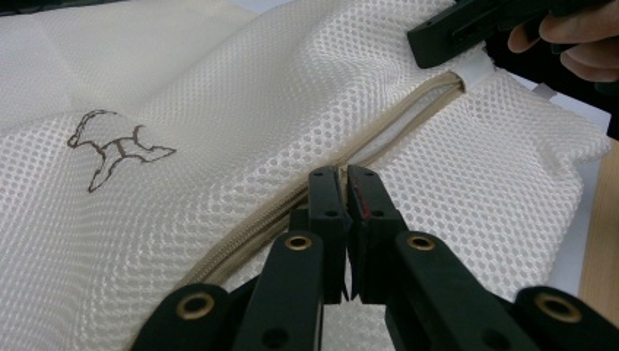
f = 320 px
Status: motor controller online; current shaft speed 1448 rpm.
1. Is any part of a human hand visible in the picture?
Yes, at the upper right.
2. I'm trying to tell which is farther from the camera, the spot at (302, 250) or the zipper @ (408, 113).
That would be the zipper @ (408, 113).
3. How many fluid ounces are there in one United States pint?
There are 16 fluid ounces in one United States pint.
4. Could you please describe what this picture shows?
The picture shows a black gripper positioned over the zipper of a white mesh fabric item, with a hand and another black device at the upper right.
5. How far is the spot at (172, 244) from where the picture was taken, in meters?
Close to 0.104 m.
6. hey which is further back, the spot at (502, 142) or the spot at (399, 302)
The spot at (502, 142), it's more distant.
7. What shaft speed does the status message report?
The reported shaft speed is 1448 rpm.
8. The spot at (507, 228): more than 0.081 m from the lens or not?
Yep.
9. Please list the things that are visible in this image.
The image shows a white mesh fabric item with a beige zipper and a brown embroidered design, black gripper jaws, and part of a hand near another black device.
